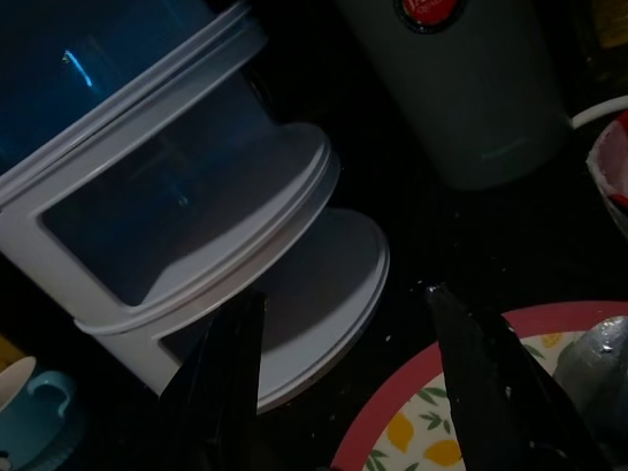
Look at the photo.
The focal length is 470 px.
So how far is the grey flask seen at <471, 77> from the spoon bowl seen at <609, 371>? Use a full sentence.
distance from the grey flask seen at <471, 77> to the spoon bowl seen at <609, 371> is roughly 22.0 cm
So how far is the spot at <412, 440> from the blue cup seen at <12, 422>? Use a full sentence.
distance from the spot at <412, 440> to the blue cup seen at <12, 422> is roughly 33.6 cm
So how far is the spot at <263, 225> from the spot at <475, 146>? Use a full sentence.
distance from the spot at <263, 225> to the spot at <475, 146> is roughly 19.1 cm
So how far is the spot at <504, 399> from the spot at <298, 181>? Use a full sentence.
distance from the spot at <504, 399> to the spot at <298, 181> is roughly 24.0 cm
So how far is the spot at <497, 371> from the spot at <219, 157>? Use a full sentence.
distance from the spot at <497, 371> to the spot at <219, 157> is roughly 39.1 cm
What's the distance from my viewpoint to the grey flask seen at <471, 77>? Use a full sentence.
The scene depth at the grey flask seen at <471, 77> is 33.3 cm.
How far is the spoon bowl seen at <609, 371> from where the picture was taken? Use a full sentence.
In this image, the depth of the spoon bowl seen at <609, 371> is roughly 19.0 cm.
